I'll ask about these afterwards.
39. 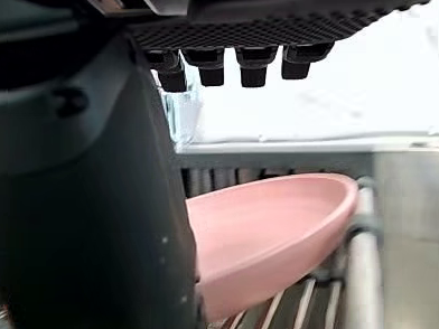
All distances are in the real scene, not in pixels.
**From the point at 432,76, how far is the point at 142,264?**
45.2 centimeters

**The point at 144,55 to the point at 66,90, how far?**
2.2 centimeters

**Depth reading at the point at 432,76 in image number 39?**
40.0 centimeters

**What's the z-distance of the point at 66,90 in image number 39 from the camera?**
4.8 centimeters

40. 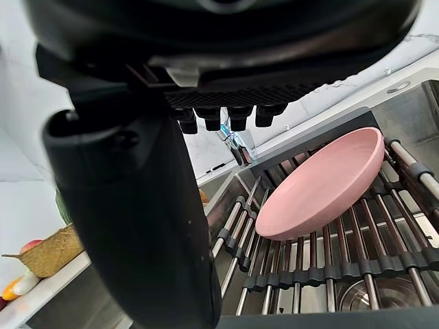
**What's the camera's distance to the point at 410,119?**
30.1 centimeters

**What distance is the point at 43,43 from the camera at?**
4.3 centimeters

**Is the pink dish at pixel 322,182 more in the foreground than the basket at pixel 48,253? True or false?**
True

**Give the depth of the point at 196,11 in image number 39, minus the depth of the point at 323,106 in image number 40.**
-42.9 centimeters

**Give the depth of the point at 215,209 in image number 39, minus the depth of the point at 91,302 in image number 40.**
-22.6 centimeters

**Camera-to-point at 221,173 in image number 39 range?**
34.4 centimeters

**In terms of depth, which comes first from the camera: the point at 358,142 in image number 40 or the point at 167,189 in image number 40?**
The point at 167,189 in image number 40

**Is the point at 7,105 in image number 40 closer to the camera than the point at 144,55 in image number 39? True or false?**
False

